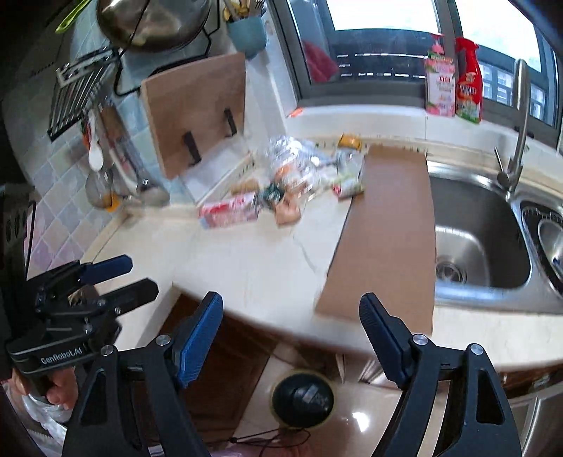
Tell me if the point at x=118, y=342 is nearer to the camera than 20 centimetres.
No
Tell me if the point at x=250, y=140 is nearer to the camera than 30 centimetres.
No
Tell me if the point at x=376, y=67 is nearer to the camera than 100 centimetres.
Yes
